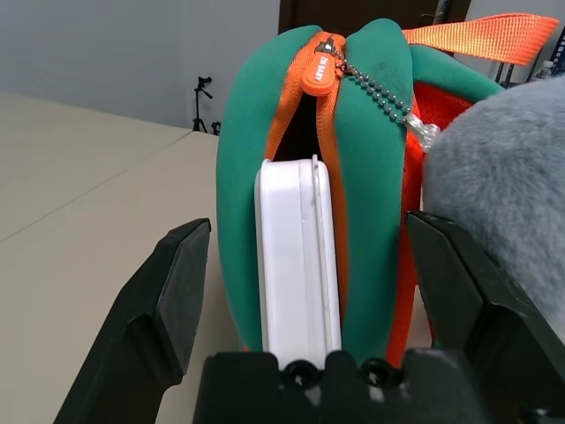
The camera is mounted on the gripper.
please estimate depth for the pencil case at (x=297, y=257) About 13 centimetres from the camera.
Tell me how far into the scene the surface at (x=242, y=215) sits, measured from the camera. The surface at (x=242, y=215) sits about 14 centimetres away.
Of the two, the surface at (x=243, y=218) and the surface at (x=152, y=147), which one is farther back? The surface at (x=152, y=147) is the farther one.
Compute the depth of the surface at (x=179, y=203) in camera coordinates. Depth: 49 centimetres.
